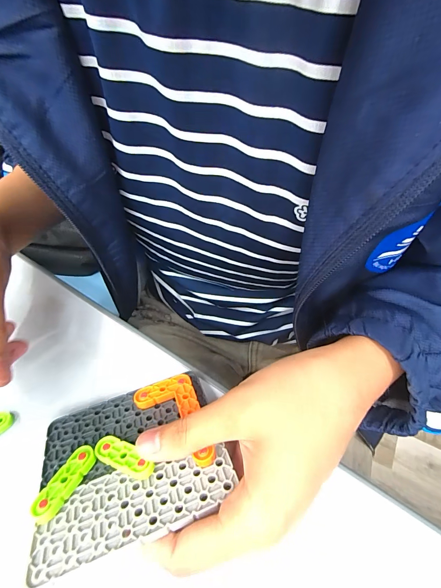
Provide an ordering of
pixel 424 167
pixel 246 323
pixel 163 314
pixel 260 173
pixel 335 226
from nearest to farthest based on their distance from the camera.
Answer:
pixel 424 167 → pixel 335 226 → pixel 260 173 → pixel 246 323 → pixel 163 314

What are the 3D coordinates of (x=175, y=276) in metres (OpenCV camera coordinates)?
(-0.048, -0.018, 0.321)

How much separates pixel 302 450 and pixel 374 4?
0.544 ft

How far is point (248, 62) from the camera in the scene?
131 mm

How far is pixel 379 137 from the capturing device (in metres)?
0.104

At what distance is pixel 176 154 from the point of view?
178mm

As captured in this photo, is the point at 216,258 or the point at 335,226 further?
the point at 216,258

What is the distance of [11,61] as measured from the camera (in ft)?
0.498

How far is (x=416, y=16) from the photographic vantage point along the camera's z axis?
3.54 inches

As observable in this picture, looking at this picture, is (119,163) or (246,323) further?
(246,323)

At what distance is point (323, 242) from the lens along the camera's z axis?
0.427 feet

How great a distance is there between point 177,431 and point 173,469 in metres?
0.025

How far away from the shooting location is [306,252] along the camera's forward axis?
0.474 feet

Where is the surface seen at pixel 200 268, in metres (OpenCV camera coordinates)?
(-0.018, -0.024, 0.274)

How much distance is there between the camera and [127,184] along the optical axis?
210mm

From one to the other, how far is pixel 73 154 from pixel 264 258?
0.449 ft

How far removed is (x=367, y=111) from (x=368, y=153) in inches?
0.54

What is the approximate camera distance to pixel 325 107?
0.412ft

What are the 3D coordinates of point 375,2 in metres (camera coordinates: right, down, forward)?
(0.050, -0.093, 0.095)

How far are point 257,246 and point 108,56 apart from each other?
13.2 cm

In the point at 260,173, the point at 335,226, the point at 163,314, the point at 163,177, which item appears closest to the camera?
the point at 335,226

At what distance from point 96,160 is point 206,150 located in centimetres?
6.9

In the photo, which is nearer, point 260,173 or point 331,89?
point 331,89
